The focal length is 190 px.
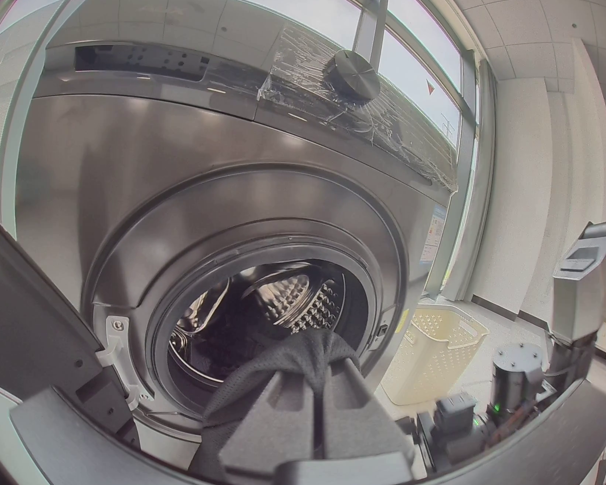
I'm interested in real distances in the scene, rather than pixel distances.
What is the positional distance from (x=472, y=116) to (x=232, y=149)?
262.6cm

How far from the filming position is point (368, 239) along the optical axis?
0.24 m

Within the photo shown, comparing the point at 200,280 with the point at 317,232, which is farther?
the point at 317,232

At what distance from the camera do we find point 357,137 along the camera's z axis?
0.17 metres

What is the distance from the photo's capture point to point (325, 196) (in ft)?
0.62

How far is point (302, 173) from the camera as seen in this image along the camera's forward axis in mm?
169

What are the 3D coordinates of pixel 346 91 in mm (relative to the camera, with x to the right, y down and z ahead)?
(40, -142, 147)

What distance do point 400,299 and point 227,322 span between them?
38.8 cm

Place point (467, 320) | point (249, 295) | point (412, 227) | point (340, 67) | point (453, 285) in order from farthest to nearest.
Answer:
point (453, 285)
point (467, 320)
point (249, 295)
point (412, 227)
point (340, 67)

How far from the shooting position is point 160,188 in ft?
0.40

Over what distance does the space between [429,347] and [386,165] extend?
601 mm

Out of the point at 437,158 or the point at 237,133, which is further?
the point at 437,158

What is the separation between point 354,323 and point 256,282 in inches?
11.28

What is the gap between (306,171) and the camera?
0.556 ft

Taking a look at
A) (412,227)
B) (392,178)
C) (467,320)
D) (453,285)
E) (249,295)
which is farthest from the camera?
(453,285)

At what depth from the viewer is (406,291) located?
317mm

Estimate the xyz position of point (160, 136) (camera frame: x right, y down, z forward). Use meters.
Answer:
(-0.104, -0.075, 0.108)

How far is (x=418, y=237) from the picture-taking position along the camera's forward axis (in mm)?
283

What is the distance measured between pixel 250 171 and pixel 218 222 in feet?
0.16

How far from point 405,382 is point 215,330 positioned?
25.93 inches

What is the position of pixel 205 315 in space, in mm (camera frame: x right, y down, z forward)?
(-256, 192, 457)

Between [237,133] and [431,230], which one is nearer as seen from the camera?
[237,133]

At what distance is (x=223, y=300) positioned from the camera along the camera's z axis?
46.6 cm
